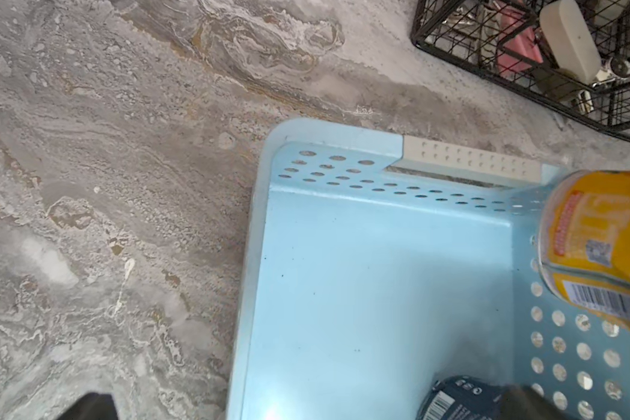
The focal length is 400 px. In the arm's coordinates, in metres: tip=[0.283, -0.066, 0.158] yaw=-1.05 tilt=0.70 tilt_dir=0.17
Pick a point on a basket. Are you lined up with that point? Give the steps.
Basket: at (395, 294)
Spot straight below the gripper: (237, 315)
Offset right in the picture ≈ 0.100 m
Offset up in the picture ≈ 0.008 m
Picture right, in the arm's axes = (cos(yaw), sin(yaw)) = (cos(-1.05), sin(-1.05)) = (0.498, -0.867)
Picture up, in the arm's axes = (-sin(yaw), cos(yaw)) = (0.867, 0.498)
Move = offset right × picture right + offset up × picture up = 0.100 × (0.498, -0.867) + 0.008 × (0.867, 0.498) = (0.057, -0.083) m
Goal = tip + move = (0.283, -0.066) + (0.057, -0.083) = (0.340, -0.149) m
Distance to move = √(0.057² + (-0.083)²) = 0.101 m
Lined up (within 0.02 m)? 0.101 ≥ 0.02, so no
